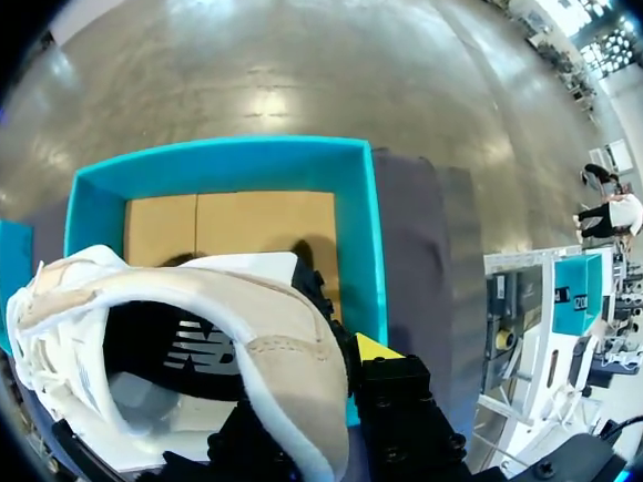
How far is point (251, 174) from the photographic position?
0.274m

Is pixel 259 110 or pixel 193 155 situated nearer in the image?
pixel 193 155

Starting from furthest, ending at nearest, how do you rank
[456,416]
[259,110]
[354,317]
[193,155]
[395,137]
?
[395,137]
[259,110]
[456,416]
[354,317]
[193,155]

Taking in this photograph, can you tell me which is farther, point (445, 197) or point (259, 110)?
point (259, 110)

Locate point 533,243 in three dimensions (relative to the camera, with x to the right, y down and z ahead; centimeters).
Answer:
(198.1, -0.2, 151.6)

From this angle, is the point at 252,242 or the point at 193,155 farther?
the point at 252,242

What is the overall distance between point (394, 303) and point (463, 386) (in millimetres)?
286

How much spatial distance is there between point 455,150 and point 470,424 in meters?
1.673

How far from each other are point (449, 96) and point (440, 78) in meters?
0.246

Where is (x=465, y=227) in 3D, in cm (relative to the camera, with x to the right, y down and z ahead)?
(28.8, -2.9, 40.7)

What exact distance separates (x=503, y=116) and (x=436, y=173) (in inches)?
96.88

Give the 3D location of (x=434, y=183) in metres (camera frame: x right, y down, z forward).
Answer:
(0.214, -0.113, 0.402)

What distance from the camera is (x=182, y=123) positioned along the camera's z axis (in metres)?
1.084

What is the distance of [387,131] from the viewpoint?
4.326 ft

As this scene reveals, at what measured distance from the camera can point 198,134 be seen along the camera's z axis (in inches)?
43.24

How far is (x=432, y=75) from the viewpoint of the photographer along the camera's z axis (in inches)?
59.89

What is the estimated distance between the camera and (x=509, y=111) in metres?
1.731

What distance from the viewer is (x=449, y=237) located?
1.297 ft

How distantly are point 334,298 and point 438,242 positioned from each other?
0.216 meters

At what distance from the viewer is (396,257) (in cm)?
36.6

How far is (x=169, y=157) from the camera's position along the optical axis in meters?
0.200

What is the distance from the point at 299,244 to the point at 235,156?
0.158 m

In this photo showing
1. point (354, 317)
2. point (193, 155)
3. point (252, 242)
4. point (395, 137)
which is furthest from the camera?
point (395, 137)
